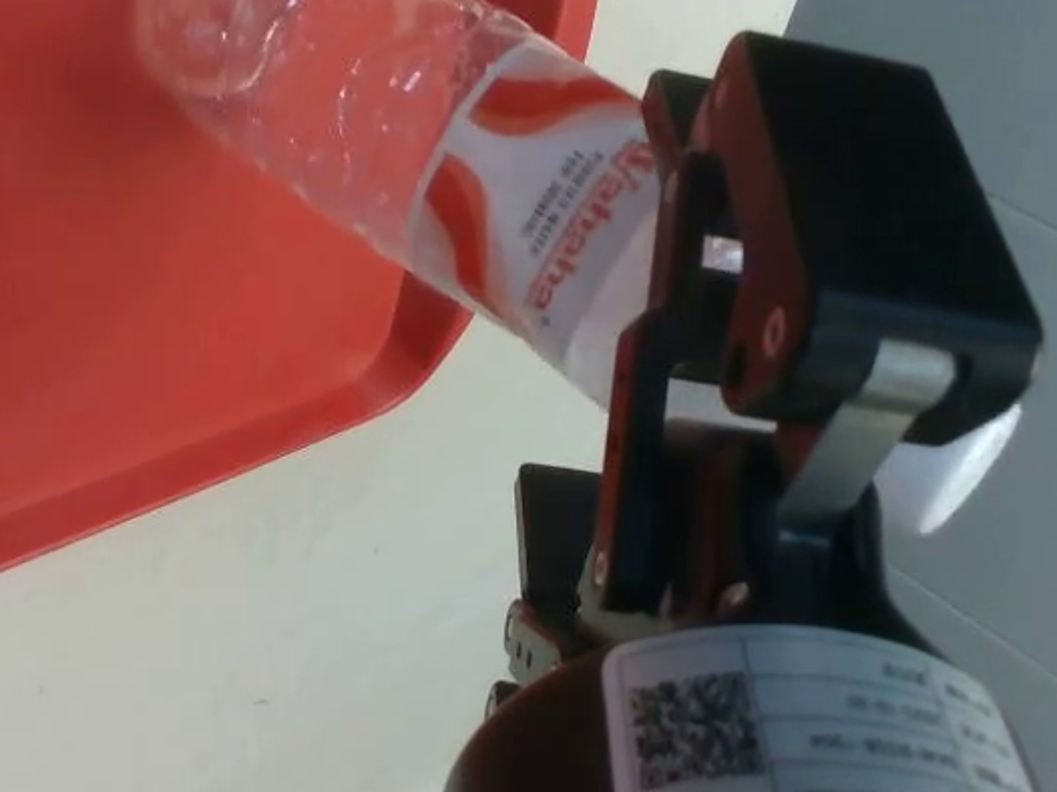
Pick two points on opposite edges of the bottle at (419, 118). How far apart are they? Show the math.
True size ≈ 5.9 cm
Endpoints: (345, 228), (495, 8)
Apparent size = sqrt((495 - 345)^2 + (228 - 8)^2) = 266 px
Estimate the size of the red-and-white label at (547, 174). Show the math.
True size ≈ 5.3 cm
Endpoints: (467, 301), (606, 83)
Apparent size = sqrt((606 - 467)^2 + (301 - 83)^2) = 259 px
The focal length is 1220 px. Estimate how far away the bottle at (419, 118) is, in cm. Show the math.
Depth = focal length * true size / apparent size = 1220 * 5.9 / 266 = 27.1 cm
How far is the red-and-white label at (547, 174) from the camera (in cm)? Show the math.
Depth = focal length * true size / apparent size = 1220 * 5.3 / 259 = 25.0 cm
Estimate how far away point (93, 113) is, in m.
0.32
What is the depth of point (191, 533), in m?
0.46
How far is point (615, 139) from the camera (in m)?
0.24
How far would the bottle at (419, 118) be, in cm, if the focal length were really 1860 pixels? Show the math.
Depth = focal length * true size / apparent size = 1860 * 5.9 / 266 = 41.3 cm
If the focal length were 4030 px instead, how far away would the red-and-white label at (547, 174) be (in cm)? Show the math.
Depth = focal length * true size / apparent size = 4030 * 5.3 / 259 = 82.5 cm
